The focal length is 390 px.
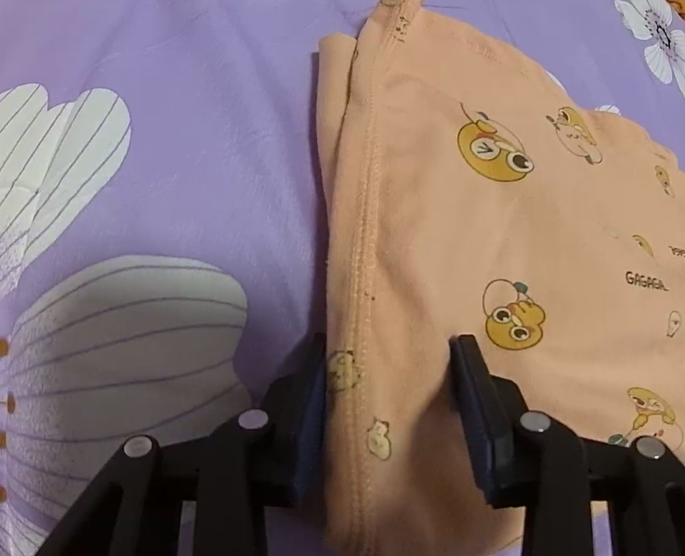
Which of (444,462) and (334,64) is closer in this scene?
(444,462)

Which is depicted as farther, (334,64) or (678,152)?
(678,152)

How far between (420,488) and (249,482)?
52 mm

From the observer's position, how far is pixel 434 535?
91 mm

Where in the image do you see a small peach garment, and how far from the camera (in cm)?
(529,238), 13.9 cm

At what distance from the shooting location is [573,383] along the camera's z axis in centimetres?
12.1

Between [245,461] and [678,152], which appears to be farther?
[678,152]

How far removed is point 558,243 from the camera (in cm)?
14.4

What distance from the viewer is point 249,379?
0.105 metres

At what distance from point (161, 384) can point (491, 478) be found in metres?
0.085

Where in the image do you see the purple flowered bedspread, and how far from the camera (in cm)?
(151,23), 13.2 cm

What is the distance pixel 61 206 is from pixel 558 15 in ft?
1.331

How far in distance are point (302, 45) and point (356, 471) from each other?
16.3 cm

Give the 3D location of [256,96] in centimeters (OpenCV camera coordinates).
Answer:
(-3.4, -6.7, 13.5)

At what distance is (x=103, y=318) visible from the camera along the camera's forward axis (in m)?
0.097

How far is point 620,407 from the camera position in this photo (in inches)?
4.82

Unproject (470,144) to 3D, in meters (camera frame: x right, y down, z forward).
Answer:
(0.051, -0.054, 0.147)

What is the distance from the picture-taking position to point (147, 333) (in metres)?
0.100

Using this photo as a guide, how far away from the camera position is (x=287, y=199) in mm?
126
